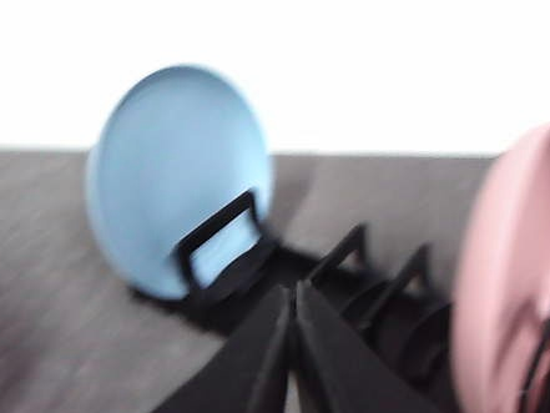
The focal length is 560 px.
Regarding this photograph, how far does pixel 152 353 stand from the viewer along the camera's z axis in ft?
1.572

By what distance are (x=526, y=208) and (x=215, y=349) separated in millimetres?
267

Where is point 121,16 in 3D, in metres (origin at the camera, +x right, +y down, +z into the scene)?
(-0.195, -0.242, 0.712)

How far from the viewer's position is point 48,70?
77.3cm

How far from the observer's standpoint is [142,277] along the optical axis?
1.539ft

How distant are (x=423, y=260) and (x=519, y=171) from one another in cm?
16.5

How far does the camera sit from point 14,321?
52.6cm

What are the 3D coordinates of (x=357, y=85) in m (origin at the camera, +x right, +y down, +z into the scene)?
(0.103, -0.152, 0.697)

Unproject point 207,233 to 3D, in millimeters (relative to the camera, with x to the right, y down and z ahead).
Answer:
(-59, 24, 495)

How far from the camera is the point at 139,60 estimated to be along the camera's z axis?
739mm

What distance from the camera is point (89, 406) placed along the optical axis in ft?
1.441

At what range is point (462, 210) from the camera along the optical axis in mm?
613

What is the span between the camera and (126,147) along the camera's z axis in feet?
1.527

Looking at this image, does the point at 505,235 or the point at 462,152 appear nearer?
the point at 505,235

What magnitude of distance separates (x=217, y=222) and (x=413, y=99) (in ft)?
1.077

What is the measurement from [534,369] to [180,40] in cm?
55.7

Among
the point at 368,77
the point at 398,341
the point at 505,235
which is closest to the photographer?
the point at 505,235

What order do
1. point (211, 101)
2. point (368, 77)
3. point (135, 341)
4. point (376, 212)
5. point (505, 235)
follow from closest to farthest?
point (505, 235) < point (135, 341) < point (211, 101) < point (376, 212) < point (368, 77)

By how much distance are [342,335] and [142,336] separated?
16.71 inches

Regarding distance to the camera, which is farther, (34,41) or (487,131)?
(34,41)

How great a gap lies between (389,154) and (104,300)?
0.397 meters

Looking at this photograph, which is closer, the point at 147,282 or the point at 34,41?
the point at 147,282

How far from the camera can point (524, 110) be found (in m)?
0.673
